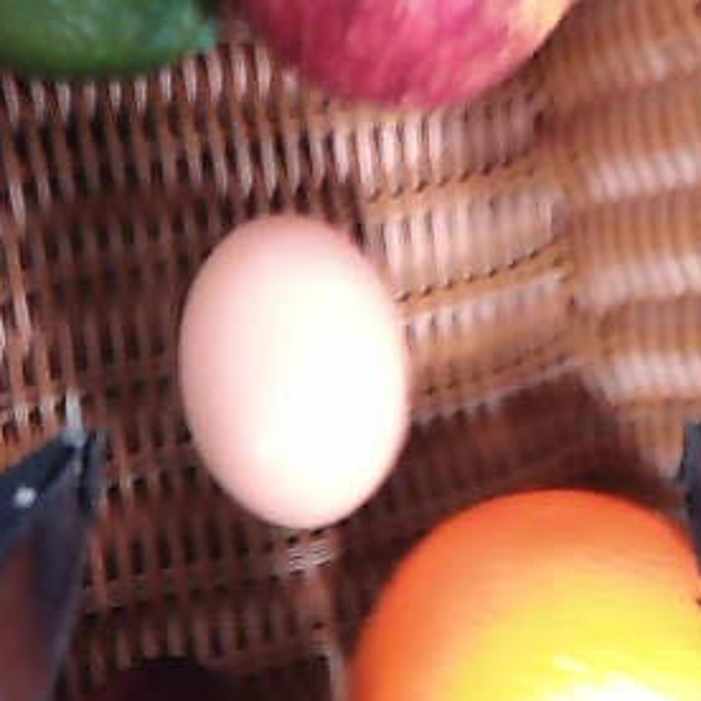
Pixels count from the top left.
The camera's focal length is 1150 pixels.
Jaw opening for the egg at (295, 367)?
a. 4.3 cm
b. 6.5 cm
a. 4.3 cm
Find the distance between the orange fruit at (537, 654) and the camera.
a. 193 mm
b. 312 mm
a. 193 mm
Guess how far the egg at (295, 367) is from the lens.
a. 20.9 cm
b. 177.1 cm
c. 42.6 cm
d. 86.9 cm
a. 20.9 cm
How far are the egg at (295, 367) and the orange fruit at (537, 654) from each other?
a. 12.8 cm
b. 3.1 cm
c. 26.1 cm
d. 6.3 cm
d. 6.3 cm
